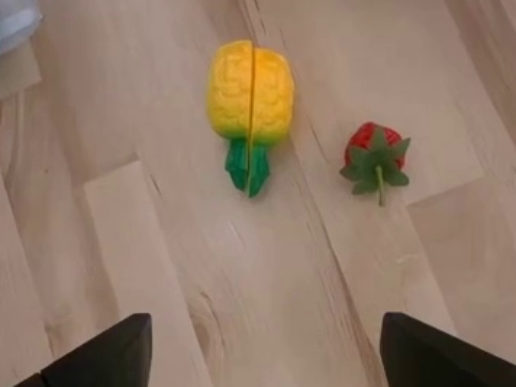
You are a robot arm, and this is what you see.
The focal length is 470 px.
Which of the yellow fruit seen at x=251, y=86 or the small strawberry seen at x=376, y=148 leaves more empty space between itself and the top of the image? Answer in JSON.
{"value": "the small strawberry"}

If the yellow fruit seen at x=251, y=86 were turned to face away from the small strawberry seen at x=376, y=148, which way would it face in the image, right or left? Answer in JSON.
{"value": "left"}

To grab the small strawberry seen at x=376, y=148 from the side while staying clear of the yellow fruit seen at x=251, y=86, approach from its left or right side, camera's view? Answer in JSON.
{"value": "right"}

